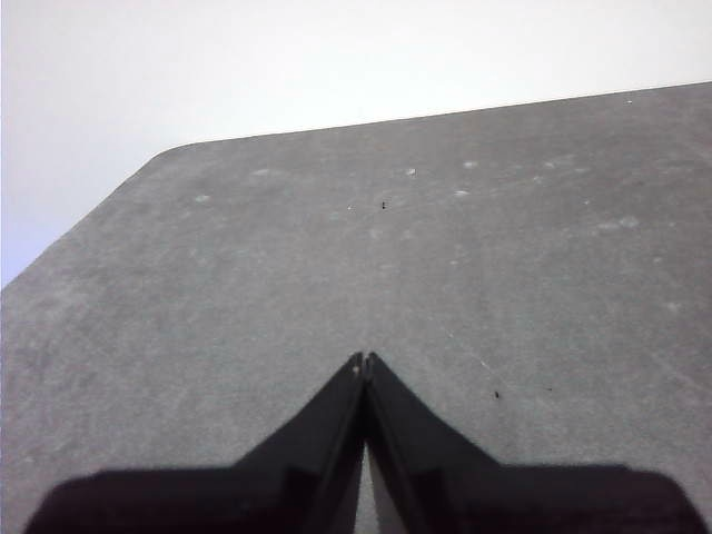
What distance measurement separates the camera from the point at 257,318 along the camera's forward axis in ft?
1.19

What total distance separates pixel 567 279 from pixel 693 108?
396 millimetres

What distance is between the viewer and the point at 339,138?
691mm

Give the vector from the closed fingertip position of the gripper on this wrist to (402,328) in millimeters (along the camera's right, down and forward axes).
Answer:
(25, 13, 198)

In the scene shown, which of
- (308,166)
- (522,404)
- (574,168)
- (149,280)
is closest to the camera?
(522,404)

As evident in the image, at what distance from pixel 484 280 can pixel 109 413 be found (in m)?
0.26

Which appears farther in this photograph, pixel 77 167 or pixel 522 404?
pixel 77 167

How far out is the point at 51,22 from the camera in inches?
26.79

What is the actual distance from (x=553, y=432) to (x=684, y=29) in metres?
0.63

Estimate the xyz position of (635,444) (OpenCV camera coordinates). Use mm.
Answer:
(127, 83, 237)

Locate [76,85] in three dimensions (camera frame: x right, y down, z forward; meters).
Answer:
(-0.410, -0.260, 0.722)

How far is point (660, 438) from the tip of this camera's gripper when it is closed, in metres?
0.18

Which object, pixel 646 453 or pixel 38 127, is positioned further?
pixel 38 127

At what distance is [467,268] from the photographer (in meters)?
0.38

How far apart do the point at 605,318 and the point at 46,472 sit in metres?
0.33

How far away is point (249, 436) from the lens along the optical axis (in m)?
0.27

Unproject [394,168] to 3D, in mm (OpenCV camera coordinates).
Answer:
(34, -112, 572)

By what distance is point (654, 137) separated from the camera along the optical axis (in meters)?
0.54

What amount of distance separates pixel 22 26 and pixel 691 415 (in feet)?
2.82

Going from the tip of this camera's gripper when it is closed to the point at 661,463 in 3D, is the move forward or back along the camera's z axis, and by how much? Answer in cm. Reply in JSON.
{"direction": "forward", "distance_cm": 9.5}

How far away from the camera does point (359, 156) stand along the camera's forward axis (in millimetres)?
625

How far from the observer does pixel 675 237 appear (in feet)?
1.23

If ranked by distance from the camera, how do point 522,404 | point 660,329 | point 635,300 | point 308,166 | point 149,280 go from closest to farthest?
1. point 522,404
2. point 660,329
3. point 635,300
4. point 149,280
5. point 308,166

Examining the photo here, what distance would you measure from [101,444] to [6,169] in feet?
2.28

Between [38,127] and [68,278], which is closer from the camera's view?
[68,278]

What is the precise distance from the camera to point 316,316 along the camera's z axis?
0.36 metres

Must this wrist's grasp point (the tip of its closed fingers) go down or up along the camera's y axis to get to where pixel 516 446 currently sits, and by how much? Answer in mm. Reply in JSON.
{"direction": "down", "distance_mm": 60}
